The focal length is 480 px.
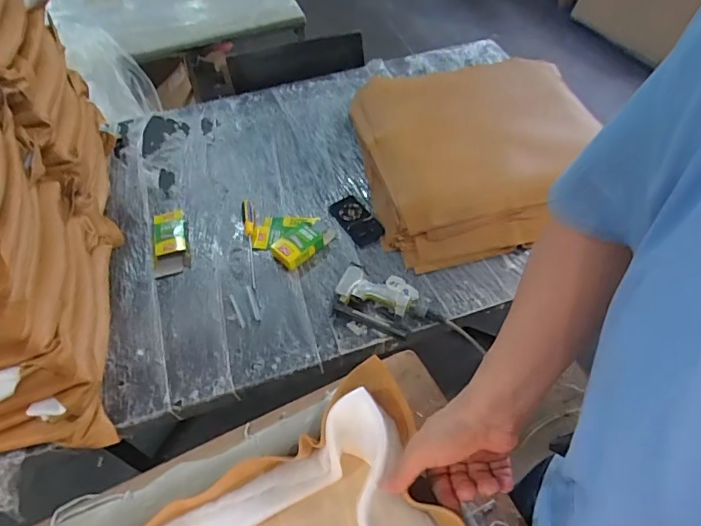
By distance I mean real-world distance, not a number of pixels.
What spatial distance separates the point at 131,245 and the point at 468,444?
1.070 metres

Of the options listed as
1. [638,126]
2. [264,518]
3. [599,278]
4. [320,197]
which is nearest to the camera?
[638,126]

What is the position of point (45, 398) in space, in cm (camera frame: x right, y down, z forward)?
(-54.6, 24.4, 88.3)

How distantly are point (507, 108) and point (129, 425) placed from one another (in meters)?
1.147

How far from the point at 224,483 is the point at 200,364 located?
535mm

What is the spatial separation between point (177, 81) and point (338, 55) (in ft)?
3.167

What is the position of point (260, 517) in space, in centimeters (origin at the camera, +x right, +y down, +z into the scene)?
(-9.9, 28.0, 52.8)

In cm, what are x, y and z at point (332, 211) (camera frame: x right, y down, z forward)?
(-4.6, -13.4, 126.4)

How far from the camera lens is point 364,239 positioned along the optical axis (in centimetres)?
121.2

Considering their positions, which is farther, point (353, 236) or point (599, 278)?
point (353, 236)

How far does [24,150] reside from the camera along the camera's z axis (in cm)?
98.4

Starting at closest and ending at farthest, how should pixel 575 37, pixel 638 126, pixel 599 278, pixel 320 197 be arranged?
pixel 638 126
pixel 599 278
pixel 320 197
pixel 575 37

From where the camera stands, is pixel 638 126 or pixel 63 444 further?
pixel 63 444

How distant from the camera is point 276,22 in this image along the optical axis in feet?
6.763

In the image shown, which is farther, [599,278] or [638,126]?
[599,278]

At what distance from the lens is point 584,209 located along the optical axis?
1.189ft

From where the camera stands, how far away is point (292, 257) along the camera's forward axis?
1162mm

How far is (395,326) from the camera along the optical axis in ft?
3.397

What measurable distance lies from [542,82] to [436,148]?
370 millimetres

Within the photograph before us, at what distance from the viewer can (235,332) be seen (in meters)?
1.075

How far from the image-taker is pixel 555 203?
38.0 centimetres

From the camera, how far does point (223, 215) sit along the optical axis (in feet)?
4.227

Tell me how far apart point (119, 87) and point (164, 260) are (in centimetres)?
117.0
